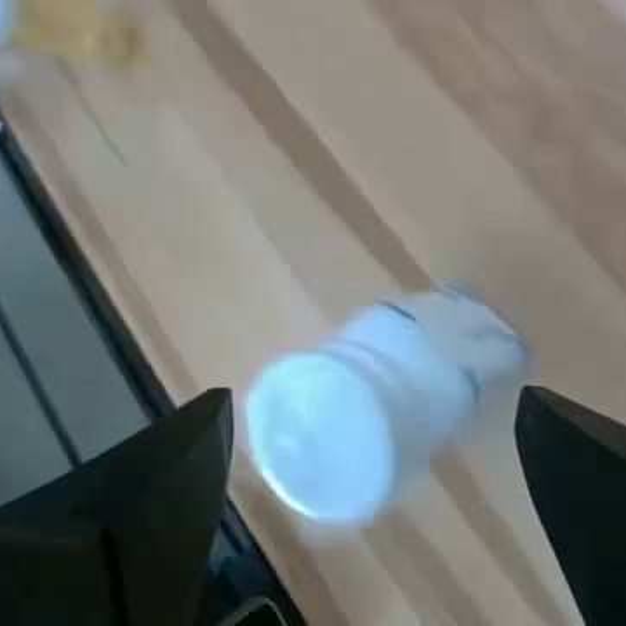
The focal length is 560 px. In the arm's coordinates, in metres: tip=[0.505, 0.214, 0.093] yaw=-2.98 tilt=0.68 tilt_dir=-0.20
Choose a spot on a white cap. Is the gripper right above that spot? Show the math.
White cap: at (315, 409)
Spot straight below the gripper: (421, 392)
Gap right in the picture ≈ -0.017 m
Gap up in the picture ≈ -0.002 m
Picture right, in the arm's axes = (cos(yaw), sin(yaw)) = (cos(-2.98), sin(-2.98)) = (-0.987, -0.161)
Picture up, in the arm's axes = (-sin(yaw), cos(yaw)) = (0.161, -0.987)
Move = gap right * picture right + gap up * picture up = -0.017 * (-0.987, -0.161) + (-0.002) * (0.161, -0.987) = (0.016, 0.005) m
Target = tip + move = (0.505, 0.214) + (0.016, 0.005) = (0.521, 0.219) m
Distance to move = sqrt(0.016^2 + 0.005^2) = 0.017 m
Lined up (within 0.02 m)? 0.017 < 0.02, so yes
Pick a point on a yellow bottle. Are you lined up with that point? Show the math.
Yellow bottle: at (80, 28)
Spot straight below the gripper: (421, 392)
Gap right in the picture ≈ -0.181 m
Gap up in the picture ≈ 0.124 m
Picture right, in the arm's axes = (cos(yaw), sin(yaw)) = (cos(-2.98), sin(-2.98)) = (-0.987, -0.161)
Picture up, in the arm's axes = (-sin(yaw), cos(yaw)) = (0.161, -0.987)
Move = gap right * picture right + gap up * picture up = -0.181 * (-0.987, -0.161) + 0.124 * (0.161, -0.987) = (0.199, -0.093) m
Target = tip + move = (0.505, 0.214) + (0.199, -0.093) = (0.704, 0.121) m
Distance to move = sqrt(0.199^2 + (-0.093)^2) = 0.220 m
Lined up (within 0.02 m)? 0.220 >= 0.02, so no
